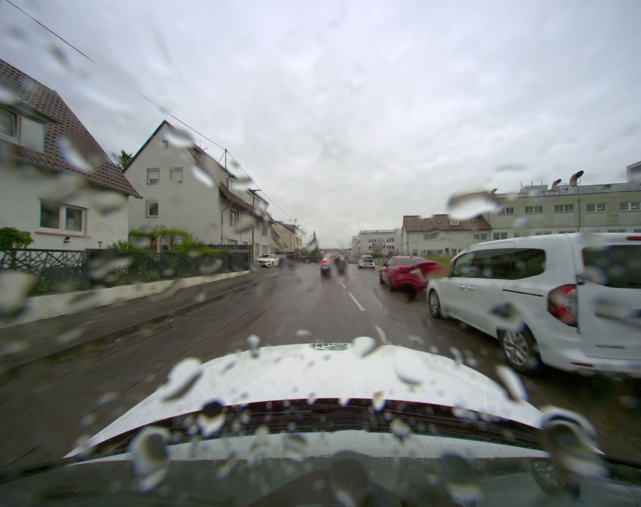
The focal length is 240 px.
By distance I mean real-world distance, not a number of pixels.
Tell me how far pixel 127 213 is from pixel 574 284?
53.2ft

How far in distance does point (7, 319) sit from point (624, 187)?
243 feet

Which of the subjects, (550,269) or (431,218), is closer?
(550,269)

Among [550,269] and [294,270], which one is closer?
[550,269]

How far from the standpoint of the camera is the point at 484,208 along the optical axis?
51.1 metres

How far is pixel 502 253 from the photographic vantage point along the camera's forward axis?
3598 millimetres

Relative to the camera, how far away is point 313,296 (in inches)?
343

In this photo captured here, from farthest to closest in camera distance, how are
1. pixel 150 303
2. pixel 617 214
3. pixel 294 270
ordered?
pixel 617 214 → pixel 294 270 → pixel 150 303

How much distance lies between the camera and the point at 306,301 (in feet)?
25.5

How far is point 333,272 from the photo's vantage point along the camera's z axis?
16575mm

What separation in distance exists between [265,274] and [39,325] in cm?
1210

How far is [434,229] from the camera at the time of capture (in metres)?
49.6

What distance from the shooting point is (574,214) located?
4381cm

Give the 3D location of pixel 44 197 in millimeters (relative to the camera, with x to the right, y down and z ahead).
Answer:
(-10158, -1945, 8681)

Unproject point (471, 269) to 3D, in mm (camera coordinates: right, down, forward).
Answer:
(2645, 305, 4314)

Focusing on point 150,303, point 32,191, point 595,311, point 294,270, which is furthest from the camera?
point 294,270

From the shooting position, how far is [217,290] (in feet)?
32.4

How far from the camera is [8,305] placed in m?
4.76

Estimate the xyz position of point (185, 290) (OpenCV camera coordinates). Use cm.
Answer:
(-570, 152, 977)

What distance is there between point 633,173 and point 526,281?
7794 centimetres

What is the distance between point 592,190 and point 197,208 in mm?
66762

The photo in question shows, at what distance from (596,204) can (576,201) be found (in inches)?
115
